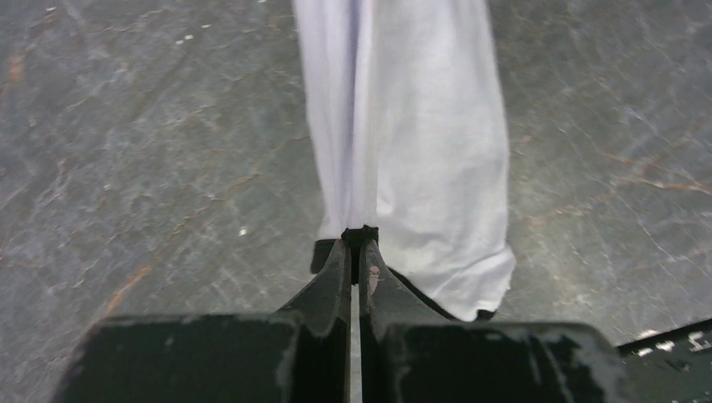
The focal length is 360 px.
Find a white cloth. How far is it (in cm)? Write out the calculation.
Pixel: (406, 109)
Opposite edges: (317, 167), (507, 146)
Apparent span = sqrt((507 - 317)^2 + (167 - 146)^2) = 191 px
Real span ≈ 11.7 cm
Depth = focal length * real span / apparent span = 360 * 11.7 / 191 = 22.1 cm
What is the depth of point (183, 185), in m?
0.25
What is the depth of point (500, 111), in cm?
21.3
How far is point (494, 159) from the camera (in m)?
0.22
